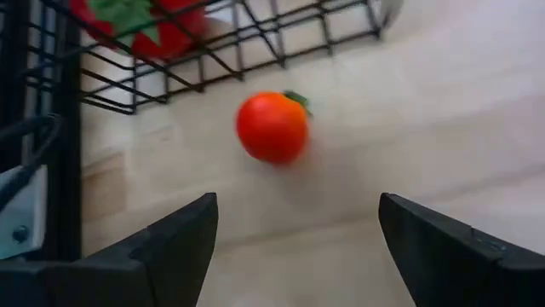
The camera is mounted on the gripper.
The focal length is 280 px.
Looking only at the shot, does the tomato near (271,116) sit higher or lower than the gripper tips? Higher.
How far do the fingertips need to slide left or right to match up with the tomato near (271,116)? Left: 1.2 centimetres.
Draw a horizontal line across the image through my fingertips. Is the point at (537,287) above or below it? Below.
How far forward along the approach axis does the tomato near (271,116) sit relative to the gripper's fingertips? 1.9 centimetres.
